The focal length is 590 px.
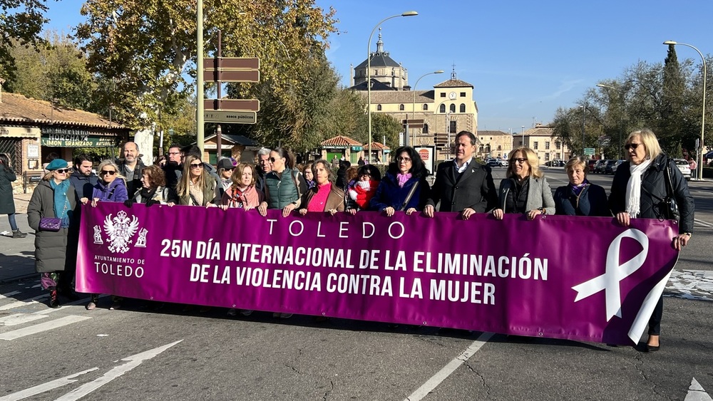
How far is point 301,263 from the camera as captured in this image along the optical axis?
5.81 meters

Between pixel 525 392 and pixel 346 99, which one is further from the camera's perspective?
pixel 346 99

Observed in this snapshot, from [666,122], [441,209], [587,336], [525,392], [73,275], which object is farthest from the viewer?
[666,122]

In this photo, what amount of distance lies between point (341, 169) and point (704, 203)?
1404 cm

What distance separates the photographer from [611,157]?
243 feet

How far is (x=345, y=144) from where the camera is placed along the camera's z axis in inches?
1544

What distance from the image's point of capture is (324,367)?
15.3 ft

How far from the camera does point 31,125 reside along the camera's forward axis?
84.0 ft

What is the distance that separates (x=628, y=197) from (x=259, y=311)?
3.91 m

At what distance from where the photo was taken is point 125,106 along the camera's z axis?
24.3 metres

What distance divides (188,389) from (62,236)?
11.2 ft

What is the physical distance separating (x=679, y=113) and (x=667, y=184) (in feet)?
157

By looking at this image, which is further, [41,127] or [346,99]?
[346,99]

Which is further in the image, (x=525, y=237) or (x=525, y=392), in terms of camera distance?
(x=525, y=237)

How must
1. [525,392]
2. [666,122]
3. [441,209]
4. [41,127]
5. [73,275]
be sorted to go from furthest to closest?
[666,122]
[41,127]
[73,275]
[441,209]
[525,392]

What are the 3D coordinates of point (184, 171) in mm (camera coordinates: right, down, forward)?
(-1959, -333, 6664)

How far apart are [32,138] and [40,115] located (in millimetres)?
2278

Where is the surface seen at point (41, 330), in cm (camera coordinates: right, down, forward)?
(-318, 131, 592)

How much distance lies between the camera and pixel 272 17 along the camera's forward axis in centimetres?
2722

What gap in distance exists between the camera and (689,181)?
3916cm

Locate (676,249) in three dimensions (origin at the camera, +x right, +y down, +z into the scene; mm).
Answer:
(2627, 404, 4812)

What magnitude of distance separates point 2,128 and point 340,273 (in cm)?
2386

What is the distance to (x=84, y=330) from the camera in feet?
19.3
